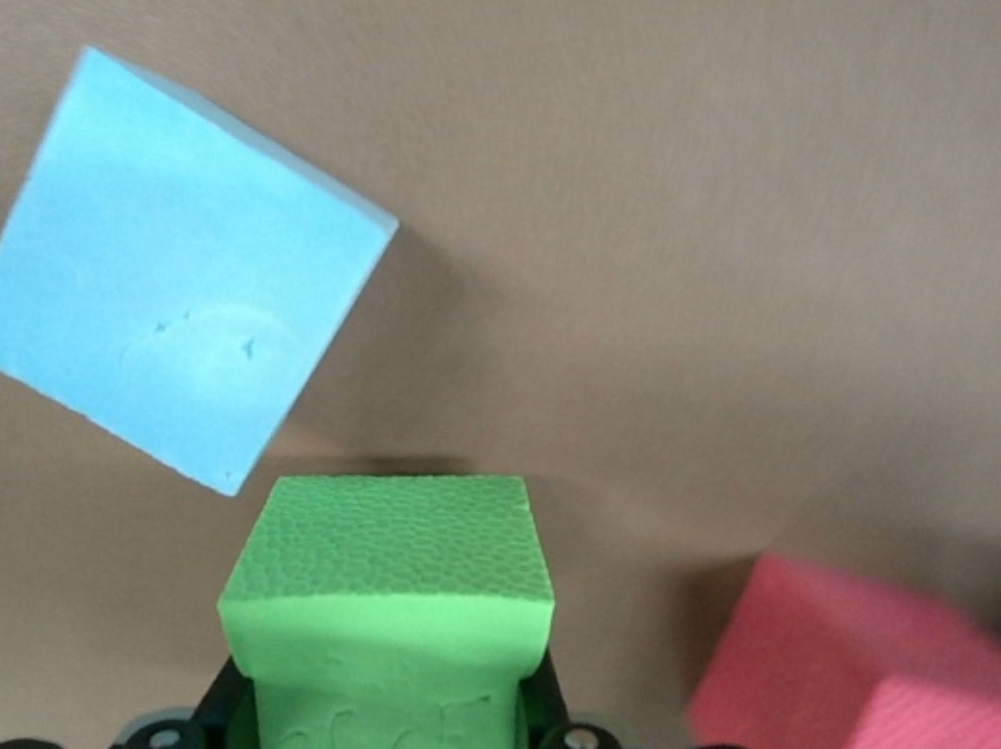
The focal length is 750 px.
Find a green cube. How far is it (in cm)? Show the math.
Pixel: (387, 603)
Edges: (244, 672), (530, 672)
Apparent size = 530 - 244 = 286 px
True size: about 5.3 cm
Distance = focal length * true size / apparent size = 750 * 5.3 / 286 = 13.9 cm
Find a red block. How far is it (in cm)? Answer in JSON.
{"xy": [851, 680], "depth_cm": 16.7}
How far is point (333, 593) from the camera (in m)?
0.13
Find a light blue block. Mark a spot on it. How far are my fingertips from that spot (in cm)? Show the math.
Where the fingertips would meet: at (392, 702), depth: about 16.4 cm
Light blue block: at (172, 280), depth: about 13.4 cm
Forward = object depth - fingertip depth = 13.4 - 16.4 = -3.0 cm
Right of the fingertips: about -3.7 cm
Down from the fingertips: about -8.7 cm
Total distance = sqrt(forward^2 + right^2 + down^2) = sqrt((-3.0)^2 + (-3.7)^2 + (-8.7)^2) = 9.9 cm
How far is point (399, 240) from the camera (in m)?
0.19
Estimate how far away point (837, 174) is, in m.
0.19
